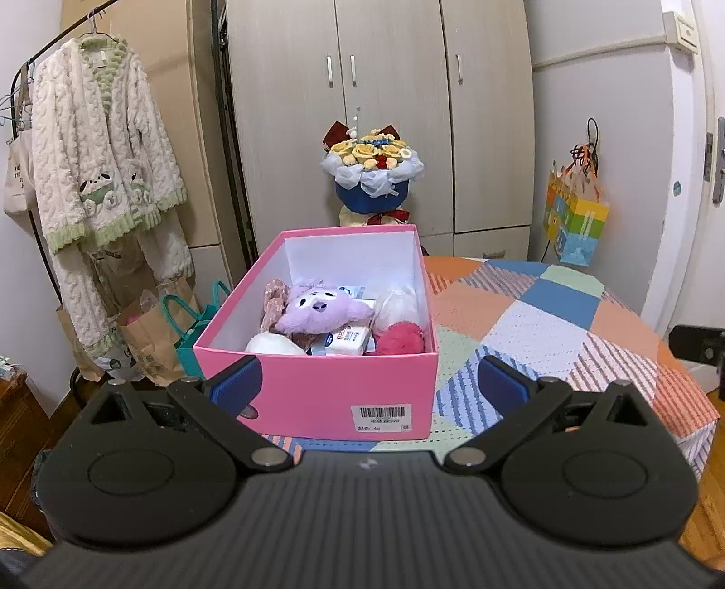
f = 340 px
**Question:** Which one is deeper in the image, the wardrobe at (444, 70) or the purple plush at (321, 309)?
1) the purple plush 2) the wardrobe
**Answer:** 2) the wardrobe

**Question:** What's the range from the camera to the pink box at (308, 397)?
1) 10 inches 2) 7 inches
**Answer:** 1) 10 inches

**Question:** how long is the purple plush at (321, 309) actually, not in the image
1) 4 inches 2) 8 inches
**Answer:** 1) 4 inches

